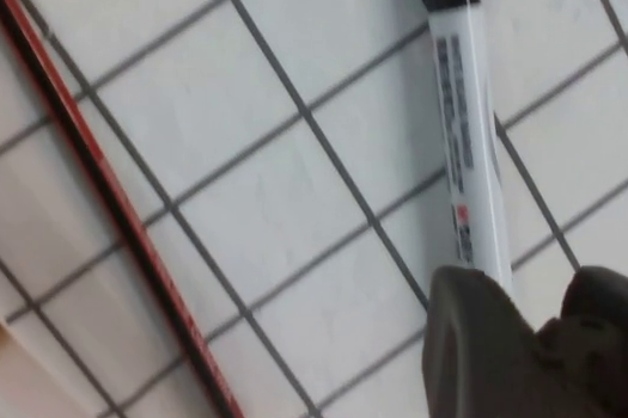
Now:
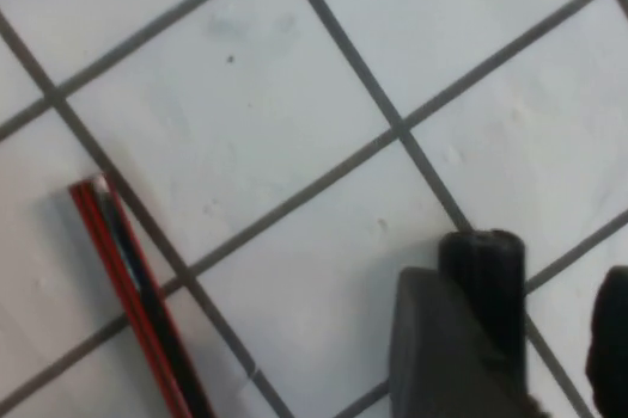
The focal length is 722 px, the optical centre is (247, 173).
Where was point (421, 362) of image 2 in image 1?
on the gripper
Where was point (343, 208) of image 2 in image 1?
out of view
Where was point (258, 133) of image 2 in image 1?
out of view
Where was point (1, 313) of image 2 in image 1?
out of view
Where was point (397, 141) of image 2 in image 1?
out of view
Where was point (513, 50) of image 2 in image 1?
out of view
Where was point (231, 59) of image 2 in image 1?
out of view
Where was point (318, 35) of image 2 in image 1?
out of view
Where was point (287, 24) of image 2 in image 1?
out of view
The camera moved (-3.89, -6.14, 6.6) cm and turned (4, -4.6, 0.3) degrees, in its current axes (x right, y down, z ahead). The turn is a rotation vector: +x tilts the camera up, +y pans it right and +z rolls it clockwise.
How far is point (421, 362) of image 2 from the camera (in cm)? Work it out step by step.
Match in image 1: it moves with the camera, so can't triangulate
Depth by eye ≈ 8.3 cm
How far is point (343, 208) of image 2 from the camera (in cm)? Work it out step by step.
Match in image 1: out of view, so can't triangulate
Depth by eye ≈ 13.4 cm
